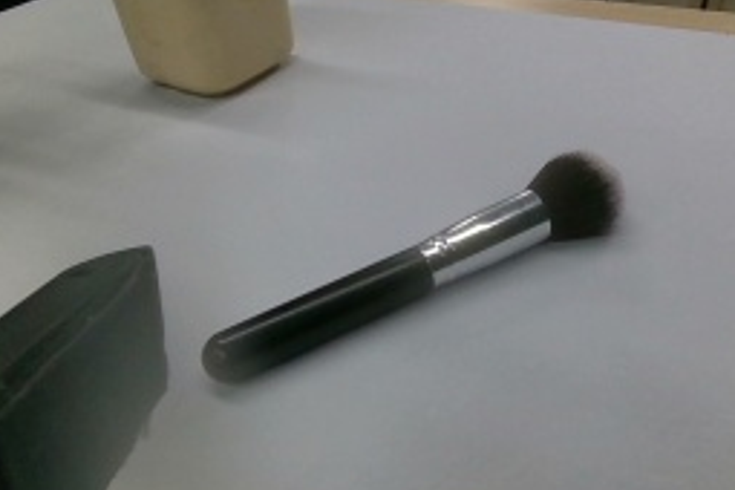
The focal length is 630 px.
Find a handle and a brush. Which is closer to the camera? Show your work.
Handle: at (332, 309), depth ≈ 20.6 cm
Brush: at (566, 208), depth ≈ 23.4 cm
Depths: 20.6 < 23.4
Answer: handle
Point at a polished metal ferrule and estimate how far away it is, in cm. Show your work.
Location: (505, 229)
Opposite edges: (476, 215), (497, 260)
Size in pixels = √((497 − 476)² + (260 − 215)²) = 50 px
True size ≈ 1.8 cm
Depth = focal length × true size ÷ size in pixels = 630 × 1.8 ÷ 50 = 22.7 cm
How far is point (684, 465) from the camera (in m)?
0.165
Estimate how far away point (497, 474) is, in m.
0.168
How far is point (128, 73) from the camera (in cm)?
42.0
